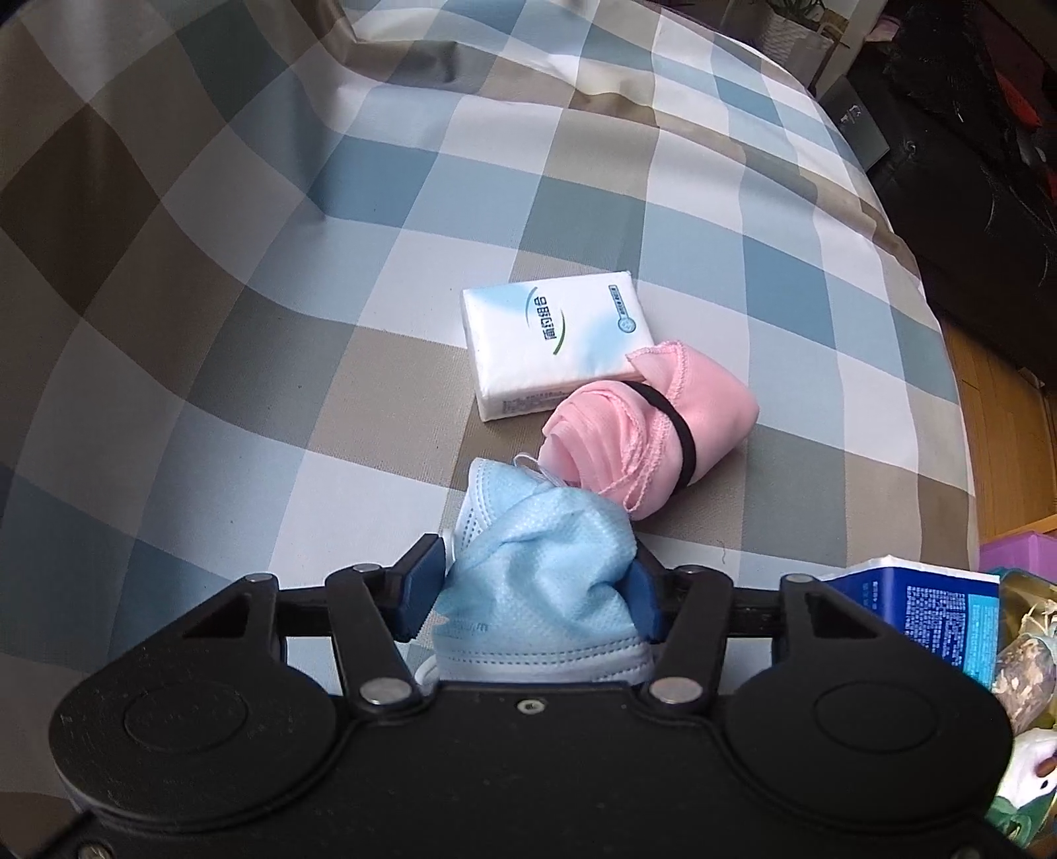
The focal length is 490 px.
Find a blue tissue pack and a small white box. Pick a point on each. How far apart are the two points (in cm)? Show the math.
Blue tissue pack: at (941, 606), depth ≈ 13.0 cm
Small white box: at (541, 338), depth ≈ 18.2 cm
Difference across the image ≈ 18.2 cm
Depth difference = 18.2 − 13.0 = 5.2 cm
Distance = √(difference across the image² + depth difference²) = √(18.2² + 5.2²) = 18.9 cm
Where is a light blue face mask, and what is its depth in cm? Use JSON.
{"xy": [530, 604], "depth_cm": 11.9}
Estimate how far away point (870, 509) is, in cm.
20.4
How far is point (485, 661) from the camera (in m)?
0.113
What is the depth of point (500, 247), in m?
0.229
